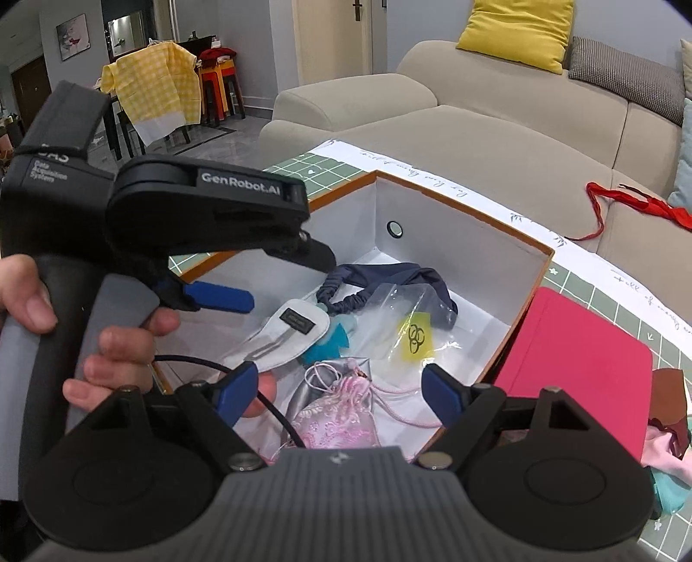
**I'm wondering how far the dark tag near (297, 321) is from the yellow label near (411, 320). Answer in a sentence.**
Measured in 3D, the distance from the yellow label to the dark tag is 0.105 metres.

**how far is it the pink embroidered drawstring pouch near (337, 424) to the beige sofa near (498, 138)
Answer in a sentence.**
A string stretched from the pink embroidered drawstring pouch to the beige sofa would measure 0.862 metres.

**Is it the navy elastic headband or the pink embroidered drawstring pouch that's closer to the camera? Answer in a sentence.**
When the navy elastic headband and the pink embroidered drawstring pouch are compared by distance to the camera, the closer is the pink embroidered drawstring pouch.

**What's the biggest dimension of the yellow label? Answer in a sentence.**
The longest side of the yellow label is approximately 0.048 metres.

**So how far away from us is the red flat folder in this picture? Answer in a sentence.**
Judging by eye, the red flat folder is 0.161 metres from the camera.

